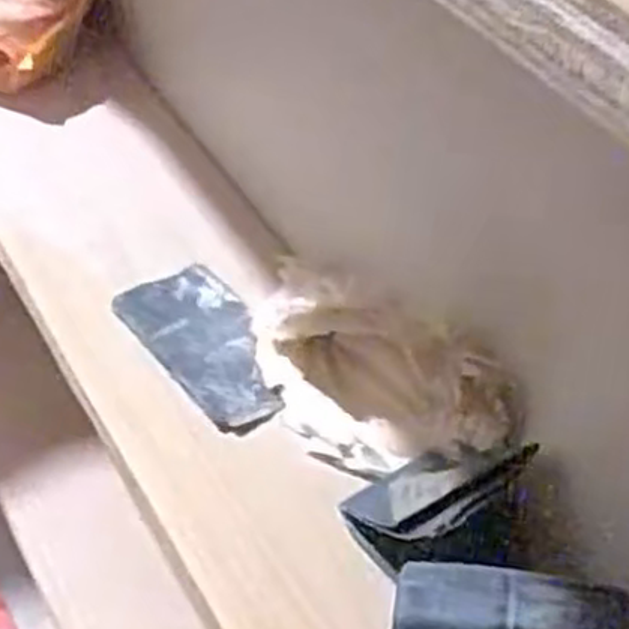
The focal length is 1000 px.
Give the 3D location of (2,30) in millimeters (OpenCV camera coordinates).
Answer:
(-215, -195, 674)

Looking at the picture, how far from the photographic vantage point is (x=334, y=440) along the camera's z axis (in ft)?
1.754

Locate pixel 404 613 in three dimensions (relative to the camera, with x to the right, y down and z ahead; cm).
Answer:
(3.6, 12.3, 41.3)

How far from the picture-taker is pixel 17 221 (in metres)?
0.628

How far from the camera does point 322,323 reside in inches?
21.91

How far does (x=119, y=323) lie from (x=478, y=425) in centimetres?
21.0

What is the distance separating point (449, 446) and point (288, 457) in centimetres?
8.3

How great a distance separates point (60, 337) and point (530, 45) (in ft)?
1.332

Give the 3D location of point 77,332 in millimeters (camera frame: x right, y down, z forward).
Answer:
(-136, 10, 561)

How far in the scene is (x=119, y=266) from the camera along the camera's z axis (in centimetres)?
61.4

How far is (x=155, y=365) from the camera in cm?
55.5

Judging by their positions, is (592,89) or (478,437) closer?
(592,89)

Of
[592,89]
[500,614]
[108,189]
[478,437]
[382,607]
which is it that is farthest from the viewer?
[108,189]

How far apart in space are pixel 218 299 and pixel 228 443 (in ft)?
0.348

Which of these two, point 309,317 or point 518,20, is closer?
point 518,20

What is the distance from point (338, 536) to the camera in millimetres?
491

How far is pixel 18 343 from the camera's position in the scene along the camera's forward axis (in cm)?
103.1

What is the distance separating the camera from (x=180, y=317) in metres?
0.580

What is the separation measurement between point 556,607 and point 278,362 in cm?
21.5

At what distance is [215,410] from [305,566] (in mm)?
104

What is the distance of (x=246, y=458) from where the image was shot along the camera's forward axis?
1.713ft

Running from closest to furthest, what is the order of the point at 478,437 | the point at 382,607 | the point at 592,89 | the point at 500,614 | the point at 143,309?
1. the point at 592,89
2. the point at 500,614
3. the point at 382,607
4. the point at 478,437
5. the point at 143,309

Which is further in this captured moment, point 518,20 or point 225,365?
point 225,365
